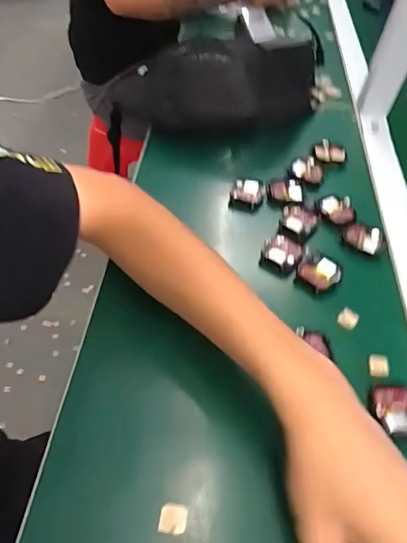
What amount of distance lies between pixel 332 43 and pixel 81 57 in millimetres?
617

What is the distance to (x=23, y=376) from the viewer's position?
112.5 centimetres

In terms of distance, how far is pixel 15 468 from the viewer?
467mm

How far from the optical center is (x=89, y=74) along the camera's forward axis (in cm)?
114.6

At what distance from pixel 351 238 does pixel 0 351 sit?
39.72 inches

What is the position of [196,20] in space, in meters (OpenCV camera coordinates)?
(-0.016, -0.507, 0.890)

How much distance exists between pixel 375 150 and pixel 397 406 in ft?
1.336

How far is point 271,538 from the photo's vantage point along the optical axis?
0.305 metres

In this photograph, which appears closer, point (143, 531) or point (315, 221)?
point (143, 531)

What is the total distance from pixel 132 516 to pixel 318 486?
0.146m

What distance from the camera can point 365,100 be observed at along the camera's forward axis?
0.673 meters

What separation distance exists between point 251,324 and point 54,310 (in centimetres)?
107.7

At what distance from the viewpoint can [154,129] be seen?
0.609 m

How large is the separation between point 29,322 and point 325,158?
0.976m

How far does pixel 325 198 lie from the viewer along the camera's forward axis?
525 mm

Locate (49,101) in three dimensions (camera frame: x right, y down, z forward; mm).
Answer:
(-753, -833, 2110)

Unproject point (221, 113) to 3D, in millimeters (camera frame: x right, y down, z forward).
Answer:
(23, -202, 563)

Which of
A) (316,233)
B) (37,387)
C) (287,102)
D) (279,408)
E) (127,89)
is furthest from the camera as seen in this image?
(37,387)

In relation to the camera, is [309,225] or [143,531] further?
[309,225]

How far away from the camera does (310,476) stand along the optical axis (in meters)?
0.269

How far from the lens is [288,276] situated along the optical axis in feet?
1.489

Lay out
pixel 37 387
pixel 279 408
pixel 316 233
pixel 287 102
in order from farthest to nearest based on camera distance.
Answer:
pixel 37 387, pixel 287 102, pixel 316 233, pixel 279 408

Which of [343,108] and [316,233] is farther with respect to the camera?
[343,108]
